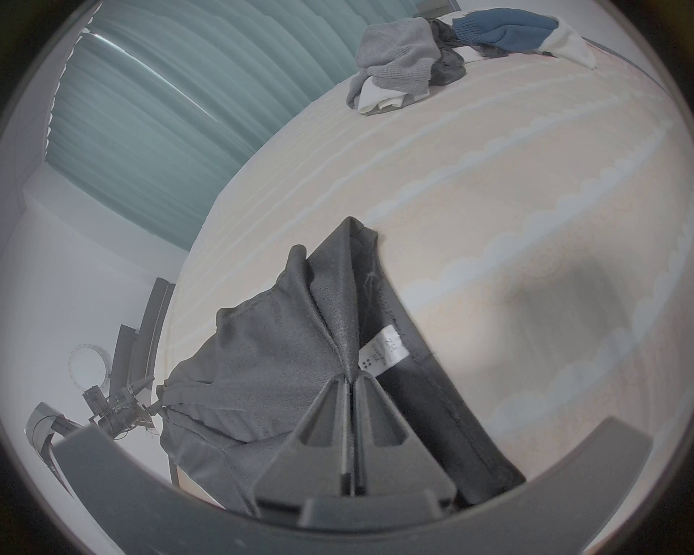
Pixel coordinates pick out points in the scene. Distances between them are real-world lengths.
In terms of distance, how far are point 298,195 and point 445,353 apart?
252mm

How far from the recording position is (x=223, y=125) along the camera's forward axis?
96.1cm

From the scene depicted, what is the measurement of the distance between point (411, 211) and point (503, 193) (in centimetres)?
6.4

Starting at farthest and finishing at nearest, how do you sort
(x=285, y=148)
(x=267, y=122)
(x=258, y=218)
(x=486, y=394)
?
(x=267, y=122)
(x=285, y=148)
(x=258, y=218)
(x=486, y=394)

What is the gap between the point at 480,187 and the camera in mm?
101

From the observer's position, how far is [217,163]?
3.924 feet

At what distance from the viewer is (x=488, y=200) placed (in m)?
0.095

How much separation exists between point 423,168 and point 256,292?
21.0 cm

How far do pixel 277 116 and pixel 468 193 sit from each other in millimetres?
1506

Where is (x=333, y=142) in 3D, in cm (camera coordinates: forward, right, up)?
(26.7, -2.3, 22.3)

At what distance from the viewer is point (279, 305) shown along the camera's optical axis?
14.4 cm

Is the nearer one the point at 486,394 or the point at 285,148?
the point at 486,394

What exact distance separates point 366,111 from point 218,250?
16.73 inches

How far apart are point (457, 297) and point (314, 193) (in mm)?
200

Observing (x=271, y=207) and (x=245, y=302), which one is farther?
(x=271, y=207)

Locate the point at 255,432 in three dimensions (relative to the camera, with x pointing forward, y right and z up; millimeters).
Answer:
(117, -75, -126)

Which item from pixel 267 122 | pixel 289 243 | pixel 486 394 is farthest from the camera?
pixel 267 122

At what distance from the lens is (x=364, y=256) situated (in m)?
0.120

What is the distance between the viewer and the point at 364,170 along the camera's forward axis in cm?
18.0

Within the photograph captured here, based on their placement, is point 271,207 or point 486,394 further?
point 271,207

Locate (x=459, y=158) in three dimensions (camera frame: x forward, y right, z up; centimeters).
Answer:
(11.9, 8.9, 9.5)

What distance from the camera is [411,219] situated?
12.3 cm

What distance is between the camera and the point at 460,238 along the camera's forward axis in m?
0.099
